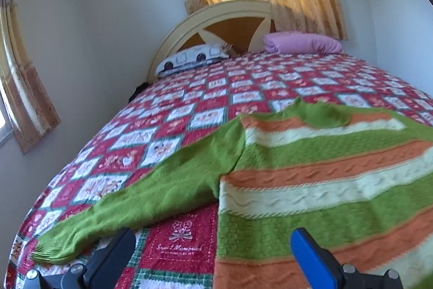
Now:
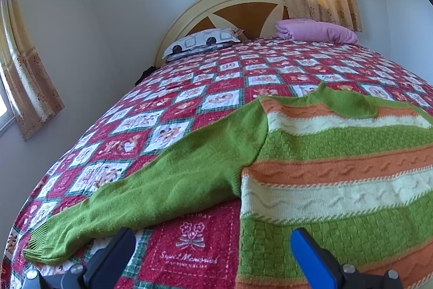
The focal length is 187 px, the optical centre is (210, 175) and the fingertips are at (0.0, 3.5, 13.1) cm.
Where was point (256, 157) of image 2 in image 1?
[234, 167]
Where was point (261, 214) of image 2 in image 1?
[235, 211]
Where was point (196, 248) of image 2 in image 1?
[185, 240]
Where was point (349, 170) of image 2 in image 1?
[314, 173]
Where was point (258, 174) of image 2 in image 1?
[234, 180]
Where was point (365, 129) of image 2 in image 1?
[332, 137]
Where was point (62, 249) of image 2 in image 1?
[71, 249]
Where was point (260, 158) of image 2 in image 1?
[237, 168]
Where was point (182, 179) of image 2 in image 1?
[173, 186]
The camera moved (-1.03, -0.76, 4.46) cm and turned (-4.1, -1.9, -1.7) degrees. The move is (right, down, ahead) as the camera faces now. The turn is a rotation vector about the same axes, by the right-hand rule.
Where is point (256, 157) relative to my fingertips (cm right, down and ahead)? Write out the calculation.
Match in image 1: (234, 167)
Lens distortion: too large to triangulate
Depth ≈ 19.7 cm
Right of the camera = (x − centre x) × depth ÷ focal length = (256 − 210) × 19.7 ÷ 187 = 4.8 cm
Down from the camera = (y − centre y) × depth ÷ focal length = (157 − 175) × 19.7 ÷ 187 = -1.9 cm
Offset = (right, down, depth) − fingertips = (4.8, -1.9, 19.7) − (0.0, 3.5, 13.1) = (4.8, -5.4, 6.6) cm
Would the fingertips close on that exact spot? no
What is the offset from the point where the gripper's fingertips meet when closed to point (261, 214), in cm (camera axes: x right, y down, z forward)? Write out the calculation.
Match in image 1: (235, 211)
Lens distortion: too large to triangulate
Depth ≈ 14.1 cm
Right of the camera ≈ 4.0 cm
Down from the camera ≈ 3.1 cm
Offset = (right, down, depth) − fingertips = (4.0, 3.1, 14.1) − (0.0, 3.5, 13.1) = (4.0, -0.4, 1.0) cm
Would the fingertips close on that exact spot? maybe
